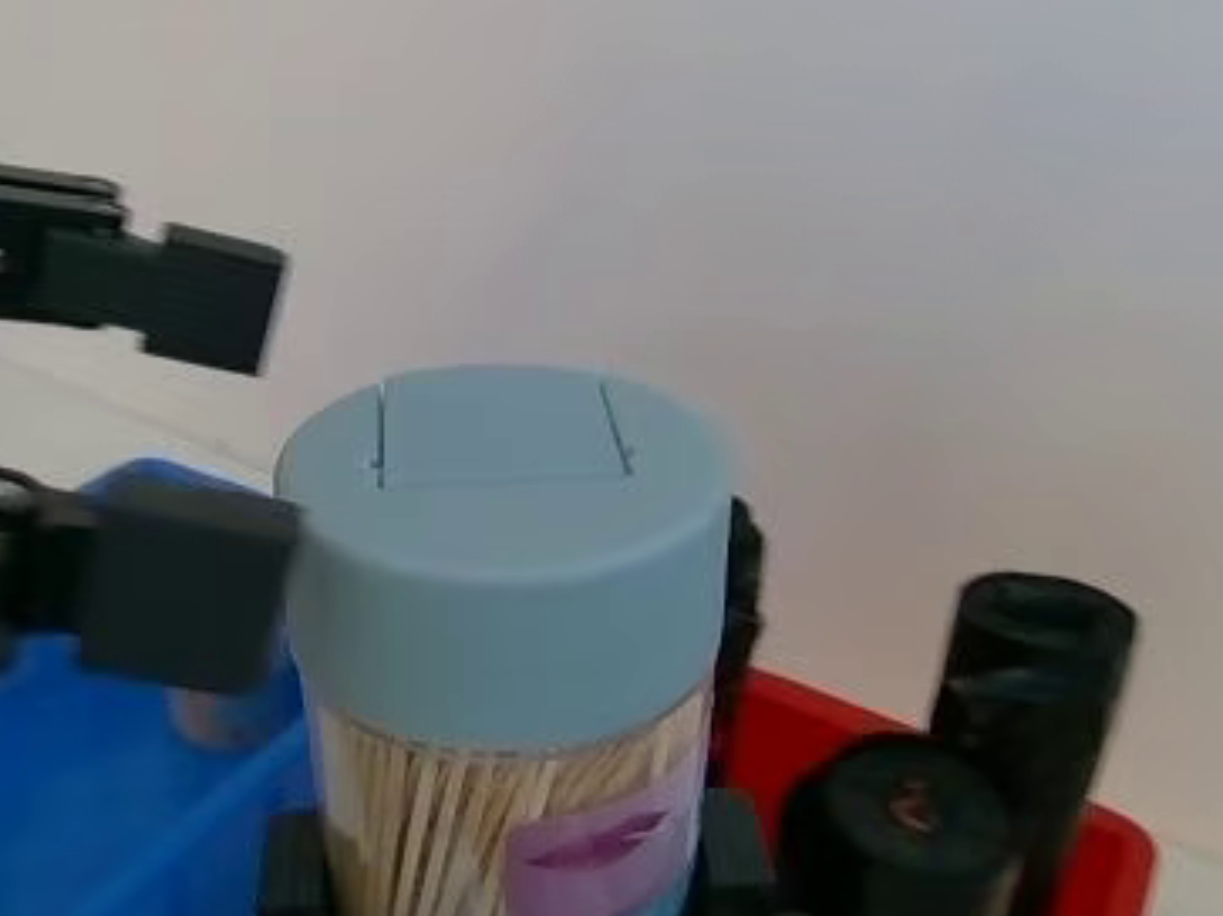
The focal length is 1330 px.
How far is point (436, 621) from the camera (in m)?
0.12
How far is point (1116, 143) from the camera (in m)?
0.44
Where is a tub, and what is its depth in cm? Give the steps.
Location: (503, 779)
Opposite edges: (311, 742), (709, 742)
Apparent span = 709 - 311 = 398 px
True span ≈ 4.2 cm
Depth = focal length × true span / apparent span = 1330 × 4.2 / 398 = 14.0 cm
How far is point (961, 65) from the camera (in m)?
0.46
